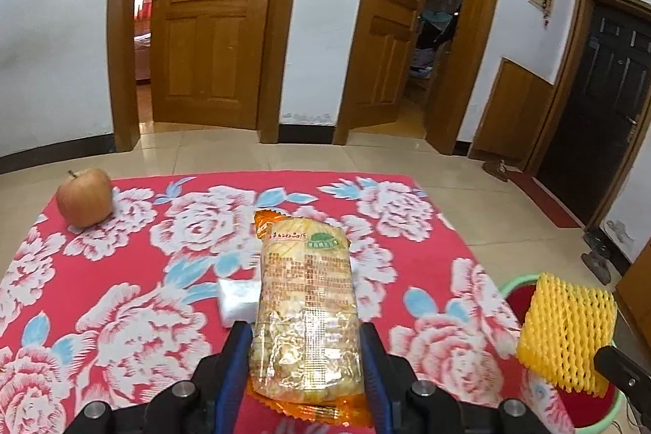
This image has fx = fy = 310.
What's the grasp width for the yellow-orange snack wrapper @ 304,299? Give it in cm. About 4.1 cm
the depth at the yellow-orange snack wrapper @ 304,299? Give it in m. About 0.120 m
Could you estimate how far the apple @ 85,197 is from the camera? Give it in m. About 0.264 m
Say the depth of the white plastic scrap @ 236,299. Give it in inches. About 8.7 in
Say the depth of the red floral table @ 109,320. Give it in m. About 0.216 m
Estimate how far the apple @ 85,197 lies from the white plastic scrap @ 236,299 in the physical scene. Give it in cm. About 20.8 cm
